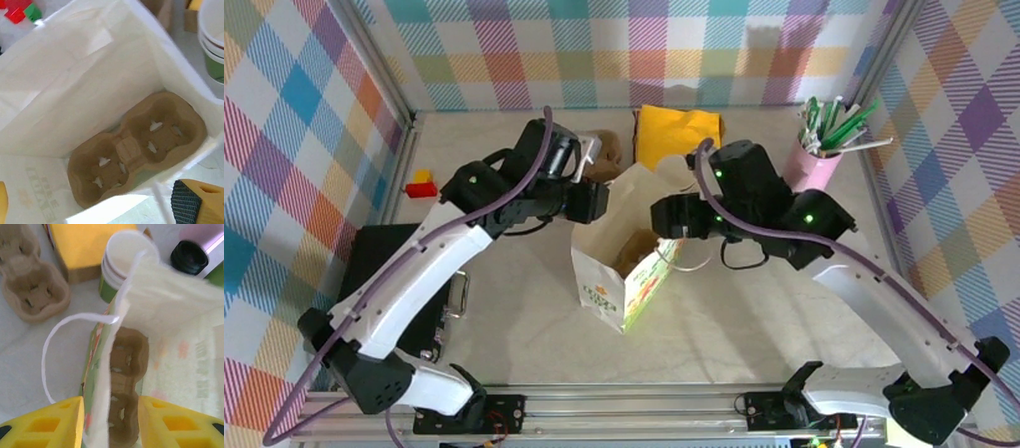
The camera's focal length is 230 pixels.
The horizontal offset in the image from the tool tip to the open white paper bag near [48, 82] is 3.7cm left.
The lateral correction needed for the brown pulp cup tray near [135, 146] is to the right.
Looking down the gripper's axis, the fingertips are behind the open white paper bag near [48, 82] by 13.4cm.
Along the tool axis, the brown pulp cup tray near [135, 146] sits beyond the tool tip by 20.3cm.
